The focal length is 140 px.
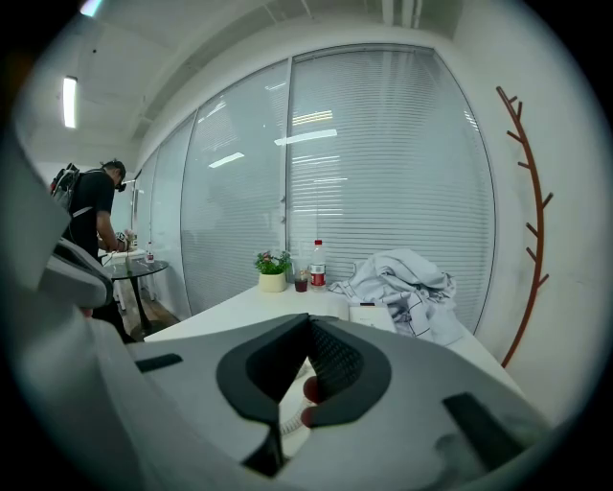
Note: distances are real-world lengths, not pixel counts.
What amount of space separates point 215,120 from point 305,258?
137.1cm

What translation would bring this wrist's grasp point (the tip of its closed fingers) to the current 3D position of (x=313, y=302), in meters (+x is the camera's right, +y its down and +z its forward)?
(0.033, 0.168, 0.403)

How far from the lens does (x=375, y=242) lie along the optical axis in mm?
595

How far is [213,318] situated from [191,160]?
1.403 meters

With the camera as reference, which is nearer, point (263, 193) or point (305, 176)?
point (305, 176)

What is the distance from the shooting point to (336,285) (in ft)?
1.900

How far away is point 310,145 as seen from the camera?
65.8 centimetres

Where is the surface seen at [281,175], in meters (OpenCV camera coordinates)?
(-0.131, -0.344, 0.699)

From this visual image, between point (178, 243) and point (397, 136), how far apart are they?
1803 millimetres

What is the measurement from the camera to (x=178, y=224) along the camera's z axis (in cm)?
108.4

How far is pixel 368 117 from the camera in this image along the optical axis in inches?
21.76

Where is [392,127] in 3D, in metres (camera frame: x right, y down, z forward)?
(0.412, -0.556, 0.522)

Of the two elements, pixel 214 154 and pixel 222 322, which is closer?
pixel 222 322

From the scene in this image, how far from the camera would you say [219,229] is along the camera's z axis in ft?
2.921

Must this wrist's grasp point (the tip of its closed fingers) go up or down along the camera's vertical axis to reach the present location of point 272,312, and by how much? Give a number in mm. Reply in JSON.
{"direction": "down", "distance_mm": 174}

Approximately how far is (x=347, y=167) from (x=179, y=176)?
5.024ft

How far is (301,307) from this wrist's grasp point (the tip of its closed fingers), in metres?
0.408

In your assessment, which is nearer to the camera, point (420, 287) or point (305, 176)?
point (420, 287)

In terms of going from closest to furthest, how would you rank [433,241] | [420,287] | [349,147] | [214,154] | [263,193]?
[420,287] → [433,241] → [349,147] → [263,193] → [214,154]

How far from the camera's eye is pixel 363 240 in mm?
613

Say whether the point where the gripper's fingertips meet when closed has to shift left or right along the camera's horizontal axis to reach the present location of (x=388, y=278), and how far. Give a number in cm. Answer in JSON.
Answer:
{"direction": "right", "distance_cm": 27.1}

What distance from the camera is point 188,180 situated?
3.340ft

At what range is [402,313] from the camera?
1.146 feet

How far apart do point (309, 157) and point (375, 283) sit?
64.6 centimetres

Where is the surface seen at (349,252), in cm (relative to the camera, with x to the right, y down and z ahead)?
(19.3, 4.5, 63.6)

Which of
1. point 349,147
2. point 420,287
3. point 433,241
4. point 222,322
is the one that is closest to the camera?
point 222,322

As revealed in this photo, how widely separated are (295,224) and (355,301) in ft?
1.472
